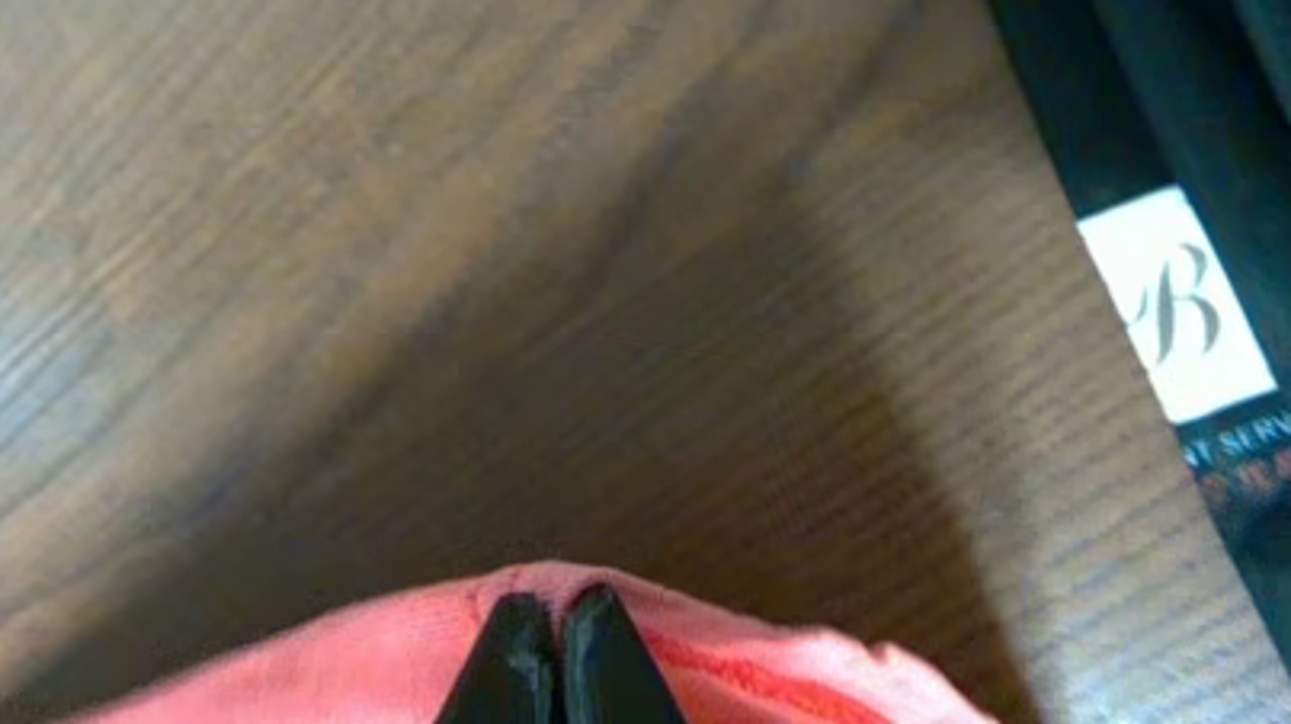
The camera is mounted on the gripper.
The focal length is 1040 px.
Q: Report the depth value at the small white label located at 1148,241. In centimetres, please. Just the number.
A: 17.3
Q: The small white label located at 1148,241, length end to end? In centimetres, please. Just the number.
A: 3.6
